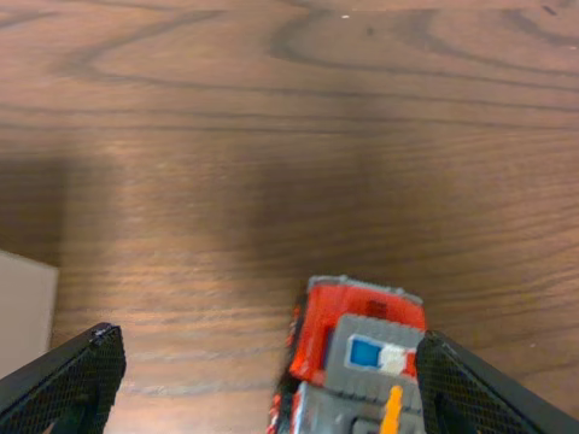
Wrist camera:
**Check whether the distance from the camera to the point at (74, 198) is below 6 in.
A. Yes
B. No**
B. No

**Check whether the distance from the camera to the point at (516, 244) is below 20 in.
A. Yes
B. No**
A. Yes

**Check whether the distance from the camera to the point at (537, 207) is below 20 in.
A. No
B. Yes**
B. Yes

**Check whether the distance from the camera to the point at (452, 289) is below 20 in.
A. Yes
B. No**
A. Yes

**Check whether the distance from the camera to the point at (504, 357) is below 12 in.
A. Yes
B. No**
A. Yes

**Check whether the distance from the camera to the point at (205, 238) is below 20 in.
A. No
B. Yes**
B. Yes

